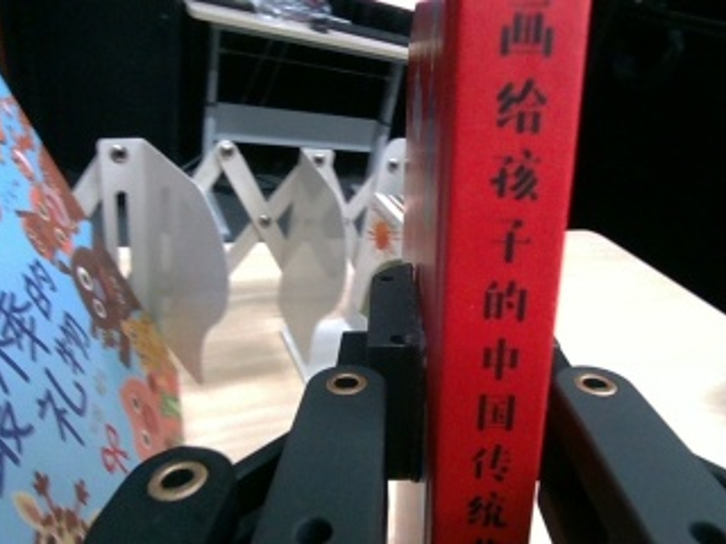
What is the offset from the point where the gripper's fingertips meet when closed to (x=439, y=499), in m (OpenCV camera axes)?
(-0.008, 0.022, -0.050)

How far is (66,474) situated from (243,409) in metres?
0.174

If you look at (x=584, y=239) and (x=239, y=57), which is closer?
(x=584, y=239)

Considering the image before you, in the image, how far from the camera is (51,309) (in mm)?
202

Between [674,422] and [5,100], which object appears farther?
[674,422]

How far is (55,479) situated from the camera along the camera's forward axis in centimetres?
16.4

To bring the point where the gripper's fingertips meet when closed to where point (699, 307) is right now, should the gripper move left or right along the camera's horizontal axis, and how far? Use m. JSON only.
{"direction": "right", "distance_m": 0.433}

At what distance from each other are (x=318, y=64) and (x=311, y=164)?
211.4 centimetres

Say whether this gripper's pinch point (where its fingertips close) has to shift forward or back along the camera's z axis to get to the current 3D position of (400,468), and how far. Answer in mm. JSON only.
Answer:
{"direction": "back", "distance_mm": 33}

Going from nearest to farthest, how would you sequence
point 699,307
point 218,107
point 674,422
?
point 674,422 < point 699,307 < point 218,107

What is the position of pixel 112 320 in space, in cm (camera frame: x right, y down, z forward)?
(-13.0, 2.5, 26.5)

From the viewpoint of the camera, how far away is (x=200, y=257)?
0.906 ft

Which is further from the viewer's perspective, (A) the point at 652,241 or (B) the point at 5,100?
(A) the point at 652,241

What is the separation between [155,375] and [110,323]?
0.056m

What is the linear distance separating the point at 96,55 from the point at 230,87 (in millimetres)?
581

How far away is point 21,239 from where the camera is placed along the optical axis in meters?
0.200

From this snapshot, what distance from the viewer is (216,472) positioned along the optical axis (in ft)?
0.193

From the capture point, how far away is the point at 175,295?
311mm

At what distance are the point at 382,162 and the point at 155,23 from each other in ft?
5.095

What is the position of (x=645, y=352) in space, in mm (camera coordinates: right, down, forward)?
(303, 86, 506)

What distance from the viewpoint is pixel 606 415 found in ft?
0.209

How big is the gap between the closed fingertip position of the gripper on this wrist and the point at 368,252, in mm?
281

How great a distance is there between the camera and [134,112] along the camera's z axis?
173.9 cm

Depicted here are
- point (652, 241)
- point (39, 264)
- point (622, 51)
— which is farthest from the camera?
point (622, 51)

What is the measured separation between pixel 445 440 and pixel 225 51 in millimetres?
2150

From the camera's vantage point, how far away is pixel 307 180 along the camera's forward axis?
32.6 centimetres

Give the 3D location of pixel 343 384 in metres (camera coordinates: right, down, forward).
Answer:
(-0.003, 0.017, 0.076)
